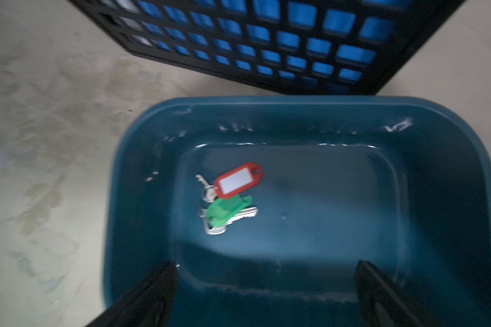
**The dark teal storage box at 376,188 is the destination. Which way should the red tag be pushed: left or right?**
right

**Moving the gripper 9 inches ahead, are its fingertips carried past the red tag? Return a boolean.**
true

